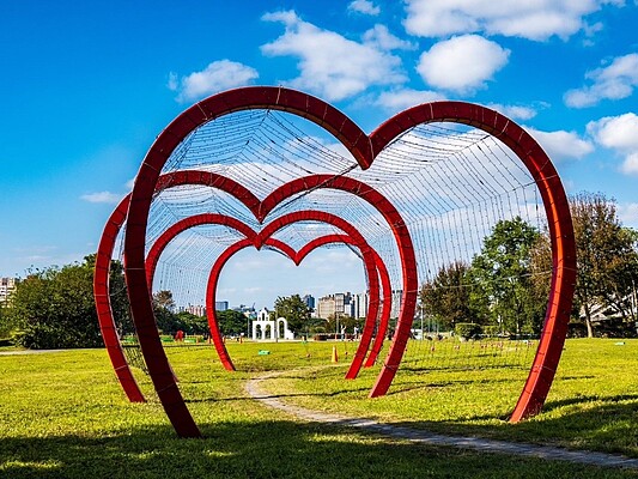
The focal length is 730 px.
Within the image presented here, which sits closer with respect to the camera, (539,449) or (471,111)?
(539,449)

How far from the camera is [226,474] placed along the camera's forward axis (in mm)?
7367

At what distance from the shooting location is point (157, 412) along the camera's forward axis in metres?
12.6

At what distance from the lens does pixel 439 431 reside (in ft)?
33.6

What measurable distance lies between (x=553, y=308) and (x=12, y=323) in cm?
4794

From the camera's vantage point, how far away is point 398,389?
1565 cm

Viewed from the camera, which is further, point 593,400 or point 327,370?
point 327,370

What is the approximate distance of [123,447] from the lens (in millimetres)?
9140

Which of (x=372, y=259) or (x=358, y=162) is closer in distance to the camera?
(x=358, y=162)

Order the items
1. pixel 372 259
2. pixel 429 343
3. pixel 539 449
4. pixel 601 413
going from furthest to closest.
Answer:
pixel 429 343, pixel 372 259, pixel 601 413, pixel 539 449

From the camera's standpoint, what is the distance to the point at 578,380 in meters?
16.1

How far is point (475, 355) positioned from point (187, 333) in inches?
1840

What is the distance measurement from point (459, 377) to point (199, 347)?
25.5 metres

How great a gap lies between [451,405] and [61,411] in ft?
22.3

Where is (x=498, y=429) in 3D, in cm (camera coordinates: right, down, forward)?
(251, 265, 1024)

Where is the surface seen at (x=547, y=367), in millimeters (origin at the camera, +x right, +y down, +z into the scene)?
(3456, 1927, 11049)

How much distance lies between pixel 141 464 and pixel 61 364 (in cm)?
2178

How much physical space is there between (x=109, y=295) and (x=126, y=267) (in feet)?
18.0

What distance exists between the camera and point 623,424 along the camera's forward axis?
384 inches

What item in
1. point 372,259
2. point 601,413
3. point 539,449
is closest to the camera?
point 539,449

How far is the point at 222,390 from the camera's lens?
656 inches

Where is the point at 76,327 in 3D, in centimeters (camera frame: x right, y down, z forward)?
(-1654, 599, 5026)

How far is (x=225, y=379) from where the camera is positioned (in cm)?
1982
